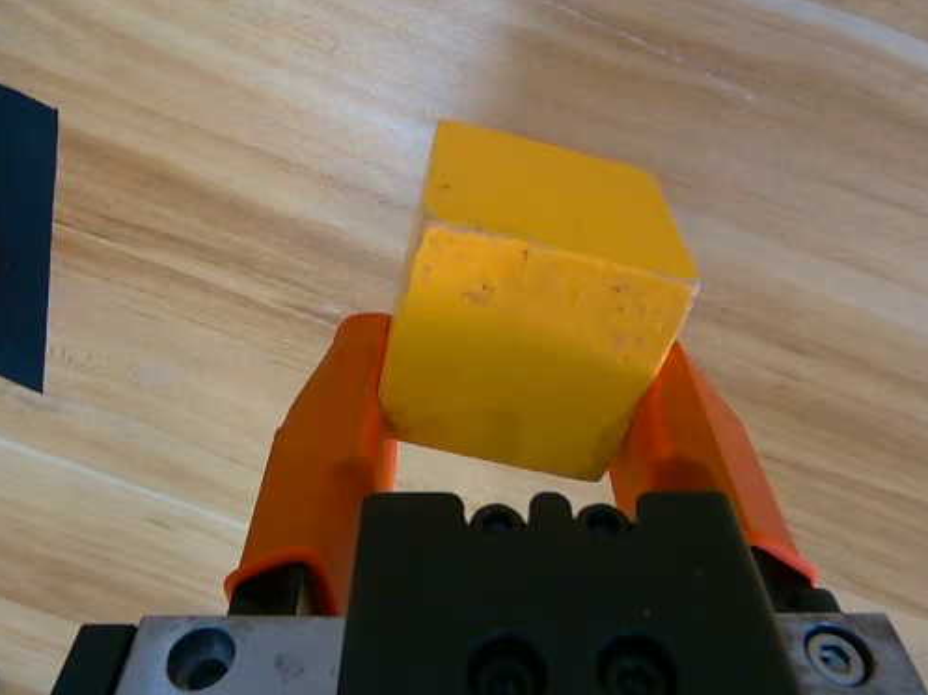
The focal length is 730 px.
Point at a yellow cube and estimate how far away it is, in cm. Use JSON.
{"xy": [533, 299], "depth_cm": 10.7}
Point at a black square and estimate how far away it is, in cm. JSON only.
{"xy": [19, 230], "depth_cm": 21.6}
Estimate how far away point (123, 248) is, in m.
0.214
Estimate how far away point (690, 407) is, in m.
0.111
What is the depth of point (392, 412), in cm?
12.1
